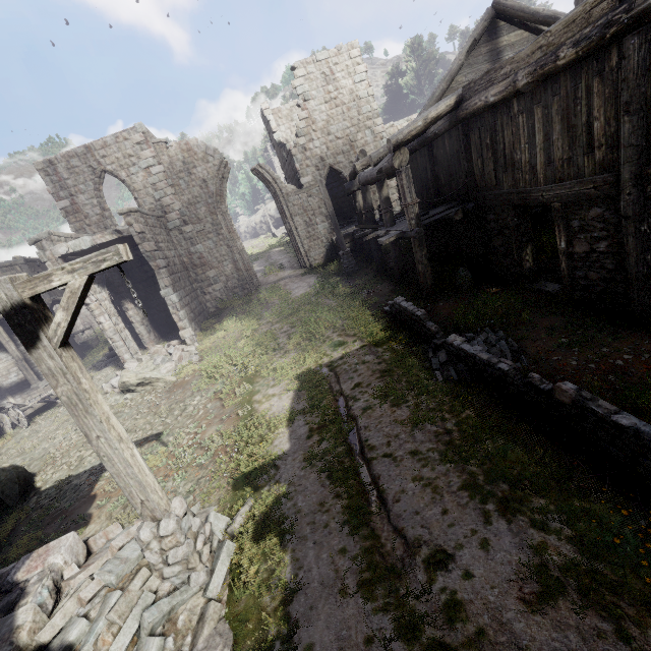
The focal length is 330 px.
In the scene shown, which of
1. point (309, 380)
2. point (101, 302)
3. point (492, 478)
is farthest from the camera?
point (101, 302)

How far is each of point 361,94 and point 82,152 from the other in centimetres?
1593

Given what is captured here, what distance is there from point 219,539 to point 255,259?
28569mm

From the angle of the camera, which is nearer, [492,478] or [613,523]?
[613,523]

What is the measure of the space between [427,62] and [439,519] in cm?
5968

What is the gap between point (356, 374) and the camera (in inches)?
323

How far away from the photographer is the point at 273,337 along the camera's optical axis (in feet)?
41.3

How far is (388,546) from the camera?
4.25 metres

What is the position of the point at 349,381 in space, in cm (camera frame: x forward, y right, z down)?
(804, 59, 139)

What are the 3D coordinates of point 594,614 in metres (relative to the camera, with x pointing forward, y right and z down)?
(2.99, 2.47, 2.66)

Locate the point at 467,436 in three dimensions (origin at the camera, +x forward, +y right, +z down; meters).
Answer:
(5.19, 2.26, 1.78)

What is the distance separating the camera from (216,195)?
19.2 metres

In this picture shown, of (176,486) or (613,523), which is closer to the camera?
(613,523)

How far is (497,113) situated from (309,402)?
866 centimetres

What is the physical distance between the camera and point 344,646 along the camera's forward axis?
3.45 metres

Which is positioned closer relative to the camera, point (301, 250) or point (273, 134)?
point (301, 250)

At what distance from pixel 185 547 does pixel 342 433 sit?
9.97 feet

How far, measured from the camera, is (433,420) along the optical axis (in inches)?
228

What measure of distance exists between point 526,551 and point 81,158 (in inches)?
925

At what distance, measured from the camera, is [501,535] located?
12.6ft

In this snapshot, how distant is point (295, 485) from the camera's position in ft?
18.6

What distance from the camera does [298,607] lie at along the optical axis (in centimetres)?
392

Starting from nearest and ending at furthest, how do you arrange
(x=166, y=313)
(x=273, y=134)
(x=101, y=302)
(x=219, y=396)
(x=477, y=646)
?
(x=477, y=646) < (x=219, y=396) < (x=101, y=302) < (x=166, y=313) < (x=273, y=134)
